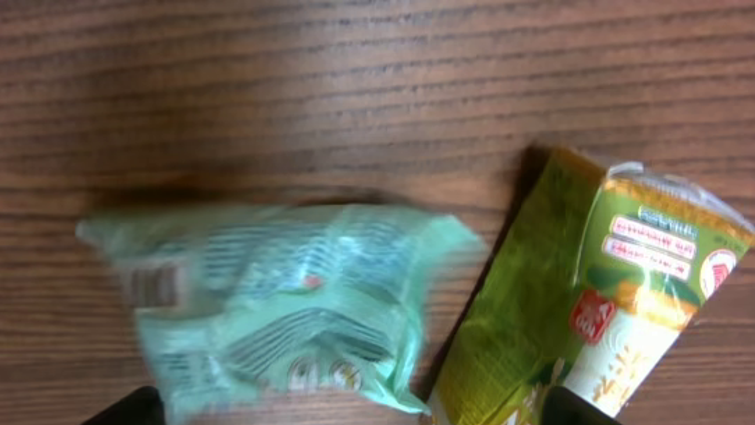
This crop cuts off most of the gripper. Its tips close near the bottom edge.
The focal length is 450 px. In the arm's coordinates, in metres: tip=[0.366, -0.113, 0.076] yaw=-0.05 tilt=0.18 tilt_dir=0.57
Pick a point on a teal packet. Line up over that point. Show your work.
Teal packet: pixel (276, 291)
Going straight down, the gripper lands at: (318, 306)
Offset right in the image ≈ -0.012 m
Offset up in the image ≈ 0.006 m
Image right, in the arm's axes = (cos(yaw), sin(yaw)) = (cos(-0.05), sin(-0.05)) = (0.999, -0.050)
Image up, in the arm's axes = (-sin(yaw), cos(yaw)) = (0.050, 0.999)
Move = offset right × image right + offset up × image up = -0.012 × (0.999, -0.050) + 0.006 × (0.050, 0.999) = (-0.012, 0.007) m
New position = tip + move = (0.366, -0.113) + (-0.012, 0.007) = (0.354, -0.106) m
Distance to move = √((-0.012)² + 0.007²) = 0.014 m
Lined up to begin with (within 0.02 m)? 0.014 < 0.02, so yes
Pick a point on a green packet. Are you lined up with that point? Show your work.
Green packet: pixel (626, 245)
Going straight down, the gripper lands at: (318, 306)
Offset right in the image ≈ 0.084 m
Offset up in the image ≈ 0.024 m
Image right, in the arm's axes = (cos(yaw), sin(yaw)) = (cos(-0.05), sin(-0.05)) = (0.999, -0.050)
Image up, in the arm's axes = (-sin(yaw), cos(yaw)) = (0.050, 0.999)
Move = offset right × image right + offset up × image up = 0.084 × (0.999, -0.050) + 0.024 × (0.050, 0.999) = (0.085, 0.020) m
New position = tip + move = (0.366, -0.113) + (0.085, 0.020) = (0.451, -0.093) m
Distance to move = √(0.085² + 0.020²) = 0.087 m
Lined up (within 0.02 m)? 0.087 ≥ 0.02, so no
